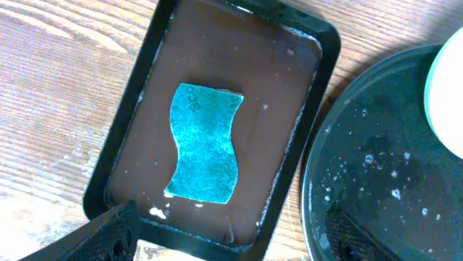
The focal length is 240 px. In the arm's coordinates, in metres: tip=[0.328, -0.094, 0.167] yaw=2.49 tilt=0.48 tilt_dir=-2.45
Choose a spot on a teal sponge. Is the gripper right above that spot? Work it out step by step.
Teal sponge: pixel (206, 145)
Going straight down, the gripper lands at: (215, 162)
Error right in the picture ≈ -0.010 m
Error up in the picture ≈ 0.019 m
Picture right, in the arm's axes = (cos(yaw), sin(yaw)) = (cos(2.49), sin(2.49)) = (-0.795, 0.606)
Picture up, in the arm's axes = (-sin(yaw), cos(yaw)) = (-0.606, -0.795)
Move = error right × picture right + error up × picture up = -0.010 × (-0.795, 0.606) + 0.019 × (-0.606, -0.795) = (-0.004, -0.021) m
Target = tip + move = (0.328, -0.094) + (-0.004, -0.021) = (0.324, -0.115) m
Distance to move = √((-0.004)² + (-0.021)²) = 0.021 m
Lined up (within 0.02 m)? 0.021 ≥ 0.02, so no
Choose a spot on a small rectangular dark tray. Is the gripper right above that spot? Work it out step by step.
Small rectangular dark tray: pixel (290, 86)
Going straight down, the gripper lands at: (215, 162)
Error right in the picture ≈ 0.086 m
Error up in the picture ≈ 0.087 m
Picture right, in the arm's axes = (cos(yaw), sin(yaw)) = (cos(2.49), sin(2.49)) = (-0.795, 0.606)
Picture up, in the arm's axes = (-sin(yaw), cos(yaw)) = (-0.606, -0.795)
Move = error right × picture right + error up × picture up = 0.086 × (-0.795, 0.606) + 0.087 × (-0.606, -0.795) = (-0.121, -0.017) m
Target = tip + move = (0.328, -0.094) + (-0.121, -0.017) = (0.207, -0.111) m
Distance to move = √((-0.121)² + (-0.017)²) = 0.122 m
Lined up (within 0.02 m)? 0.122 ≥ 0.02, so no
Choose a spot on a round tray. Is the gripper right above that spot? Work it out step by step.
Round tray: pixel (383, 159)
Going straight down, the gripper lands at: (215, 162)
Error right in the picture ≈ 0.204 m
Error up in the picture ≈ 0.002 m
Picture right, in the arm's axes = (cos(yaw), sin(yaw)) = (cos(2.49), sin(2.49)) = (-0.795, 0.606)
Picture up, in the arm's axes = (-sin(yaw), cos(yaw)) = (-0.606, -0.795)
Move = error right × picture right + error up × picture up = 0.204 × (-0.795, 0.606) + 0.002 × (-0.606, -0.795) = (-0.163, 0.122) m
Target = tip + move = (0.328, -0.094) + (-0.163, 0.122) = (0.165, 0.028) m
Distance to move = √((-0.163)² + 0.122²) = 0.204 m
Lined up (within 0.02 m)? 0.204 ≥ 0.02, so no
